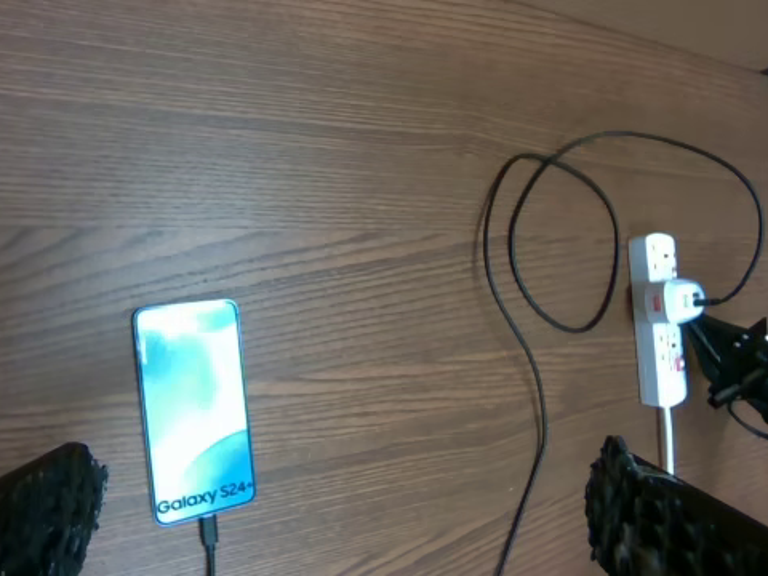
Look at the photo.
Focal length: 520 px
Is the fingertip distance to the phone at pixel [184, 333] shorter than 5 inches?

no

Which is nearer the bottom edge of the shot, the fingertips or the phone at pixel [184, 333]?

the fingertips

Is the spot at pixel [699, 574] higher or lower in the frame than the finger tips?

lower

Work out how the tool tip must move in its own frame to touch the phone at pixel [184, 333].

4.8 inches to the left, 5.0 inches down, 10.2 inches forward

